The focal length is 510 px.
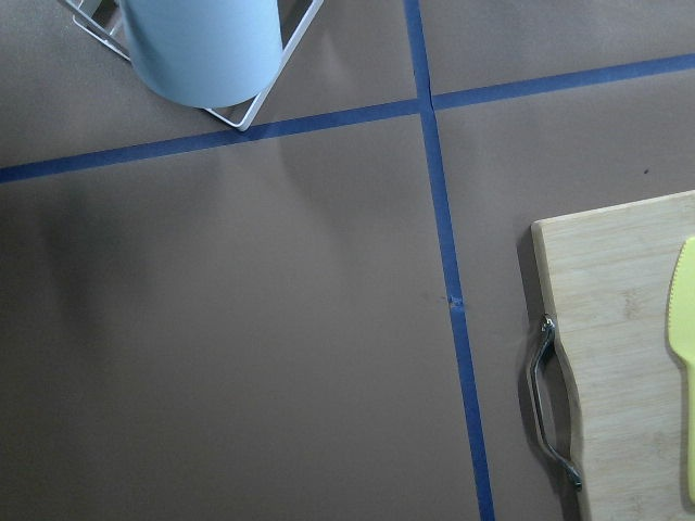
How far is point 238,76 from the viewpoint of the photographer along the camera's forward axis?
23.5 centimetres

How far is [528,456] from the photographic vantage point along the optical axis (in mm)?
340

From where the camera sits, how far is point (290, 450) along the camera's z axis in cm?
34.4

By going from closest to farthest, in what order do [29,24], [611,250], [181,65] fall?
[181,65] → [611,250] → [29,24]

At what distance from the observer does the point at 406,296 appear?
1.115 feet

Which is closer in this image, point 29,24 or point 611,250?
point 611,250

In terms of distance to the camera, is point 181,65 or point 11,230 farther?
point 11,230

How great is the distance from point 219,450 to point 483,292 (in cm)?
20.9

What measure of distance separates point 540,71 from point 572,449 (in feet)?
0.829

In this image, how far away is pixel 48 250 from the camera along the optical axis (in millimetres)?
345

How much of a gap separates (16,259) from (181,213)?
0.390 feet

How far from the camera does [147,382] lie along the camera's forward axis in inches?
13.58

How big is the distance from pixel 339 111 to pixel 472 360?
0.623 feet

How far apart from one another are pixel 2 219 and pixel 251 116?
0.185m

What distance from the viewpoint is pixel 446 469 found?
342 millimetres

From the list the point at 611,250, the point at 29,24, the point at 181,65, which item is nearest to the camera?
the point at 181,65

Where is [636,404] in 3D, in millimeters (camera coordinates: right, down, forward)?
(186, 91, 324)

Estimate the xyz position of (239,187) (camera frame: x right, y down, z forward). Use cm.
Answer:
(-7.3, -5.1, 34.1)

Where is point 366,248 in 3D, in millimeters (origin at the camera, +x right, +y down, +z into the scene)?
(12, -10, 340)

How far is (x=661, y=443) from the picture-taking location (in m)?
0.325

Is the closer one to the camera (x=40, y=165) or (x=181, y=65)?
(x=181, y=65)

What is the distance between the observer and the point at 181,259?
343 millimetres

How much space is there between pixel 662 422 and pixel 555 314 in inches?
3.89
